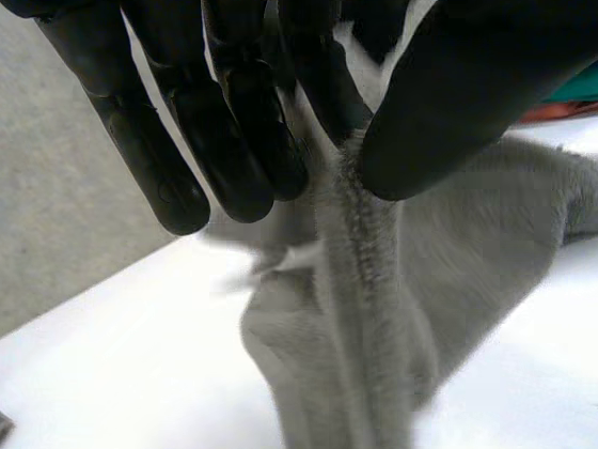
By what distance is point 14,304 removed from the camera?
0.629 m

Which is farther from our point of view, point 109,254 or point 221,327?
point 109,254

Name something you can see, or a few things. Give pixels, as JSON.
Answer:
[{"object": "cloth", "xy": [466, 245]}]

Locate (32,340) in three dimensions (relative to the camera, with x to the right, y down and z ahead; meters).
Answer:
(-0.366, 0.159, 0.567)

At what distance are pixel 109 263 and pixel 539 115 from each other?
2.343 feet

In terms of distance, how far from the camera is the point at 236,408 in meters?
0.311

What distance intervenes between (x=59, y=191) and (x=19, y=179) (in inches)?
2.15

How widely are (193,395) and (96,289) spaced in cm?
40.8

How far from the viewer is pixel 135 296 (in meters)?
0.573

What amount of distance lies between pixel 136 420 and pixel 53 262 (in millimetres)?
419

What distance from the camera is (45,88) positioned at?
620 millimetres

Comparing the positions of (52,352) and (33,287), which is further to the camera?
(33,287)

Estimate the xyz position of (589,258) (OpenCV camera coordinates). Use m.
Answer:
(0.227, 0.026, 0.325)

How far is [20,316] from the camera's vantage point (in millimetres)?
636

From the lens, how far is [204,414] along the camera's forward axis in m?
0.317

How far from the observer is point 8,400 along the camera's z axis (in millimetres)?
437

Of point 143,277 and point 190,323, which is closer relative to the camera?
point 190,323

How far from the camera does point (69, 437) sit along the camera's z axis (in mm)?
344
